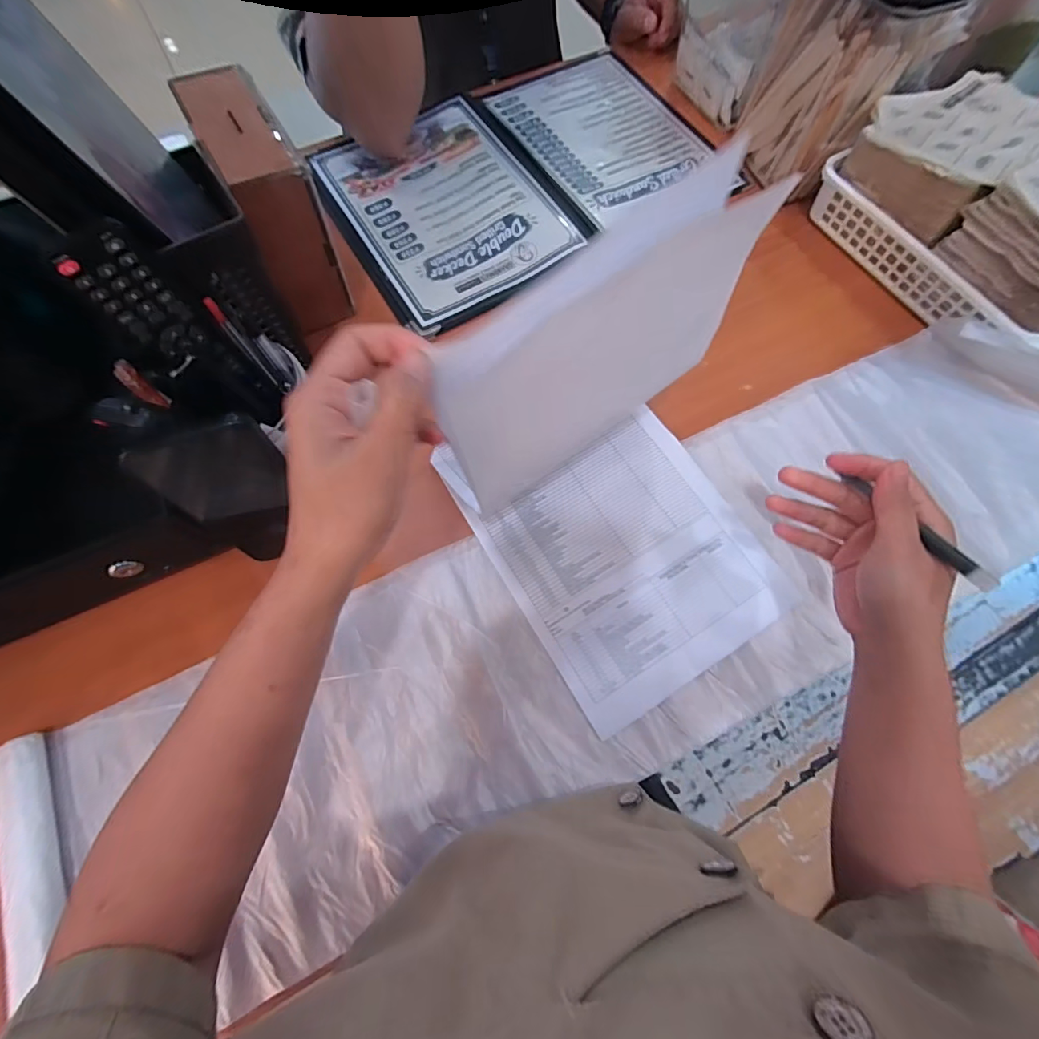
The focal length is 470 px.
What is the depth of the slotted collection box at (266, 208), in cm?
44.3
